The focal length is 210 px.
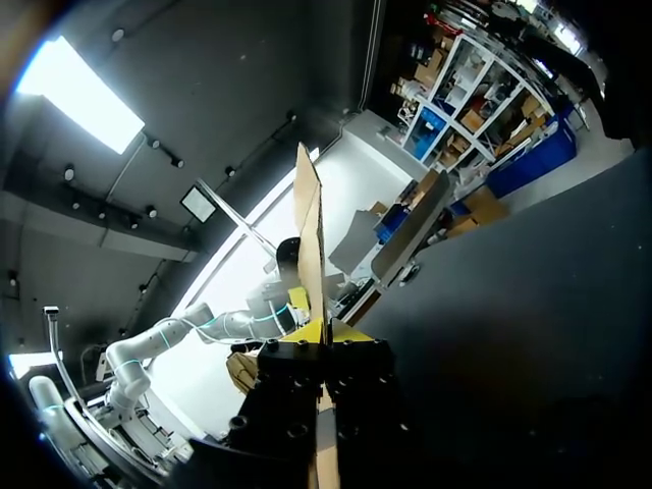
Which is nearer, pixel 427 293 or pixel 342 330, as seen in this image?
pixel 342 330

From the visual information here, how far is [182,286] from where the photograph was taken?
3.31 metres

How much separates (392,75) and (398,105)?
690 mm

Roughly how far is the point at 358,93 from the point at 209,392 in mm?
6141

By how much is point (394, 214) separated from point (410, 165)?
1642 millimetres

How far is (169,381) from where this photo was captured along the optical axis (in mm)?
2810

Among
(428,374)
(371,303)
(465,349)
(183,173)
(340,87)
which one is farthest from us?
(340,87)

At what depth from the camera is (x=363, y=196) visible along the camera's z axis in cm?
353.6

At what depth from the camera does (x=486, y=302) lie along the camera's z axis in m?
0.23

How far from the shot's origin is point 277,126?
3.37 meters

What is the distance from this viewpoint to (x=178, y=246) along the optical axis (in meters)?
2.90

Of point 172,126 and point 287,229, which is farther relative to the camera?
point 287,229

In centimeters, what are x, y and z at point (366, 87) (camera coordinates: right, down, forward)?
(66.0, -276.5, 298.0)

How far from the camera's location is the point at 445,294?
36.2 centimetres

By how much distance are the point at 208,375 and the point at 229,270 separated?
204.6 cm

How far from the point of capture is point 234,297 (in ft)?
10.89

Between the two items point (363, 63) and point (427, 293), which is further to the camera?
point (363, 63)

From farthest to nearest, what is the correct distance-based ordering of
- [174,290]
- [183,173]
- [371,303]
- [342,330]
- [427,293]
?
1. [174,290]
2. [183,173]
3. [371,303]
4. [427,293]
5. [342,330]

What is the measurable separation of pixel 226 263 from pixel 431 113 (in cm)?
387.4

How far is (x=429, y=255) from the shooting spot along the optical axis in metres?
0.63

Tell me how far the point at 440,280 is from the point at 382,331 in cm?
19.0

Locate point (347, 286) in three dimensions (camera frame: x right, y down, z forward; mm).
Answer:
(134, 290, 1463)

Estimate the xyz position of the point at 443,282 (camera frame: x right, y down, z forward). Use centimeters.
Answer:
(24.7, 8.1, 40.9)
